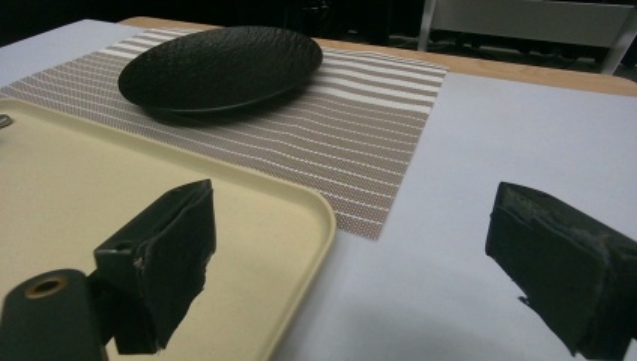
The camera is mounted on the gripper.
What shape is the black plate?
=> The black plate is round.
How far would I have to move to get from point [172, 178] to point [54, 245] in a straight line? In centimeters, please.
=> roughly 8.0 centimeters
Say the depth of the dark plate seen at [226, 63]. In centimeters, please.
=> The dark plate seen at [226, 63] sits about 37.0 centimeters away.
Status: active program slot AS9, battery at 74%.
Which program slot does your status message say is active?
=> Slot AS9
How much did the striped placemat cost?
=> I can't tell its price from a photo.
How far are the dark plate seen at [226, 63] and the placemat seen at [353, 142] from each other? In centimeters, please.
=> My estimate is 19.7 centimeters.
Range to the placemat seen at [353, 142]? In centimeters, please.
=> 26.6 centimeters from the camera.
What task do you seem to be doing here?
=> Possibly setting or clearing a table
